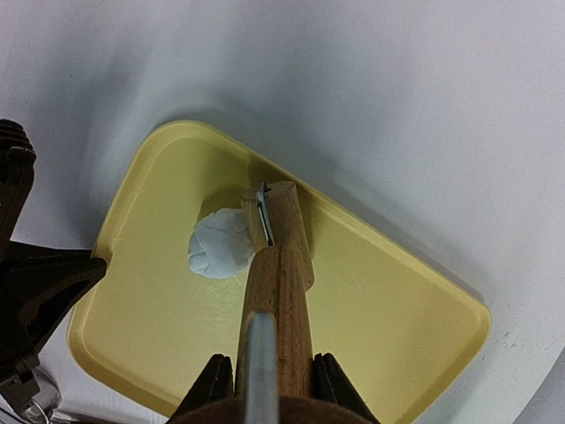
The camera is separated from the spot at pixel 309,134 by 7.0 inches.
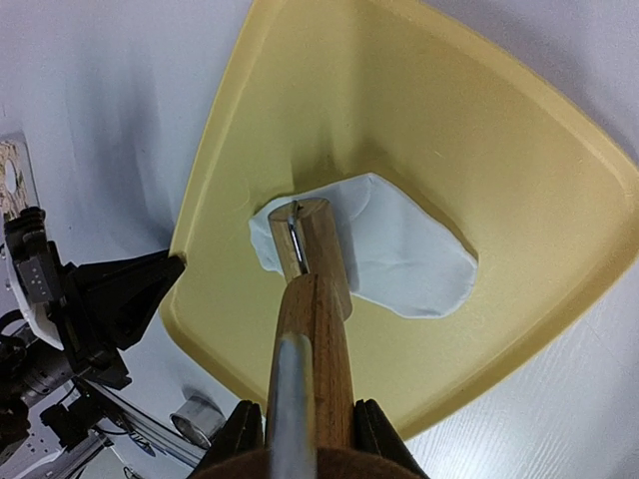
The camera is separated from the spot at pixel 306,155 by 6.9 inches.
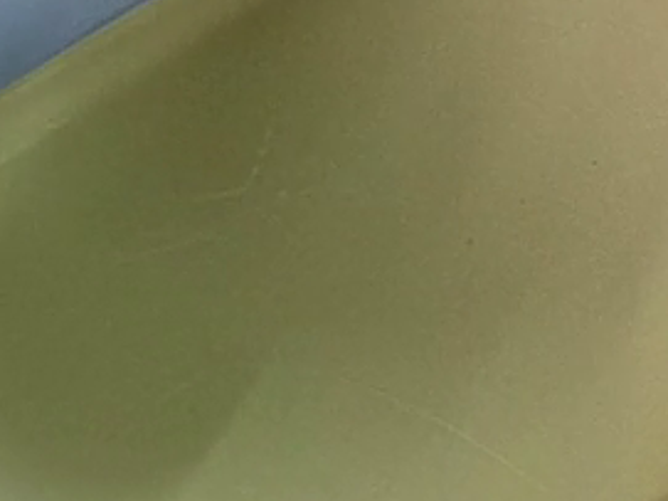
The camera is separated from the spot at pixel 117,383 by 6.5 inches.
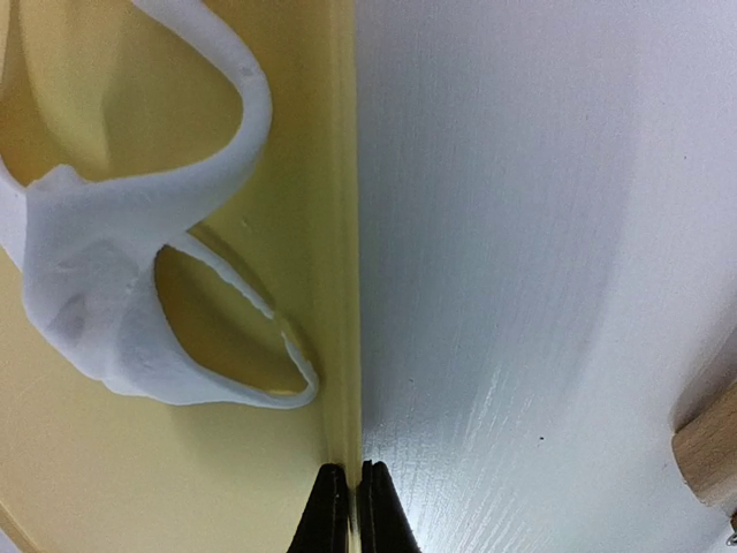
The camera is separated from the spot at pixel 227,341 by 3.2 inches.
